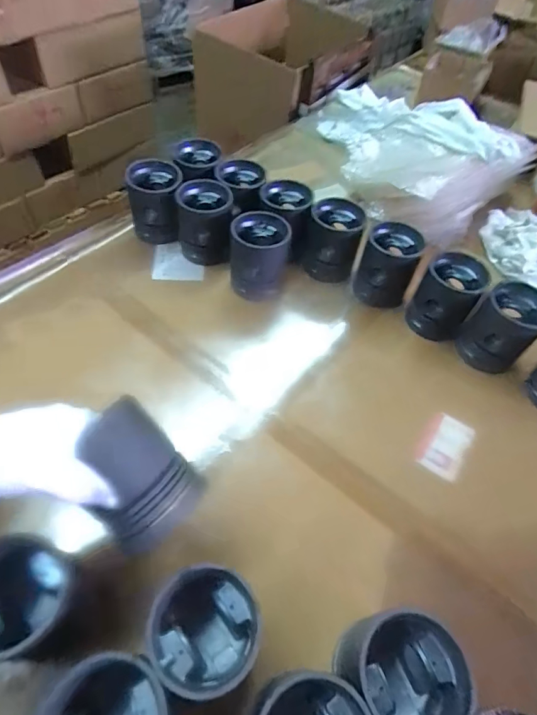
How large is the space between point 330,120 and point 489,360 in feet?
2.466

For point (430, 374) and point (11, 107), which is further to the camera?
point (11, 107)

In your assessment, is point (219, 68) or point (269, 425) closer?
point (269, 425)

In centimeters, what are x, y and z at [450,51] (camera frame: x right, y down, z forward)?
(51.4, -86.5, 118.2)

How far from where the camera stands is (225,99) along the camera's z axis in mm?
1109

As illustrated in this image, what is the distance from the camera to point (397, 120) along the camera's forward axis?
0.877 metres

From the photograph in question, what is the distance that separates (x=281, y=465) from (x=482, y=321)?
14.13 inches

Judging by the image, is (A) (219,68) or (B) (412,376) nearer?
(B) (412,376)

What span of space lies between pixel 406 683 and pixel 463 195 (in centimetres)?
76.2

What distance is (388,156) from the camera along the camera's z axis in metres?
0.815

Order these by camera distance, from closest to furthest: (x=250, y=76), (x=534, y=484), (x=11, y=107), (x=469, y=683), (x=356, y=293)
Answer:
(x=469, y=683)
(x=534, y=484)
(x=356, y=293)
(x=250, y=76)
(x=11, y=107)

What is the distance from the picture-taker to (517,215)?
867mm

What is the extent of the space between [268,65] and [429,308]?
2.480 ft

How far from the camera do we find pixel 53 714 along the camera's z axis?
30.4 centimetres

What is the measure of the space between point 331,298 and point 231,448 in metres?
0.327

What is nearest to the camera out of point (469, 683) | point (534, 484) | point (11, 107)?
point (469, 683)

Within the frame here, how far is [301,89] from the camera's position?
111.9cm

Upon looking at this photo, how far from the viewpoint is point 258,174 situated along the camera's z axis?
769 mm

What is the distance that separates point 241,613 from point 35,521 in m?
0.220

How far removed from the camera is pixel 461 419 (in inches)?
23.70

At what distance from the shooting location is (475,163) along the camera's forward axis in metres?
0.770

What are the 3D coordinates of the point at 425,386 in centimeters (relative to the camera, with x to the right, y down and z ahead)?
(23.2, 4.2, 61.8)

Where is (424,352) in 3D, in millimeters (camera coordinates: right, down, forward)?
(243, -8, 651)
